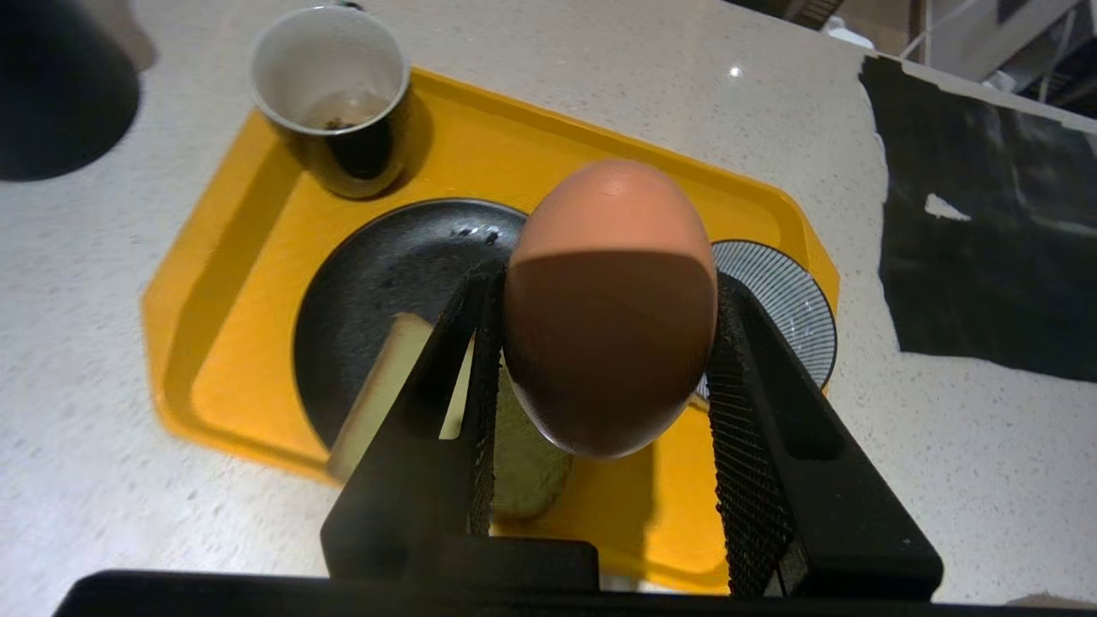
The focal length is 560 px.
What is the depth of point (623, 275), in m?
0.101
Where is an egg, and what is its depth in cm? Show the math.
Location: (610, 301)
Endpoints: (505, 308), (717, 308)
Apparent size = 717 - 505 = 212 px
Physical size ≈ 4.2 cm
Distance from the camera = focal length * physical size / apparent size = 560 * 4.2 / 212 = 11.1 cm
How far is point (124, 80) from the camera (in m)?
0.370
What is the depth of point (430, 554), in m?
0.064
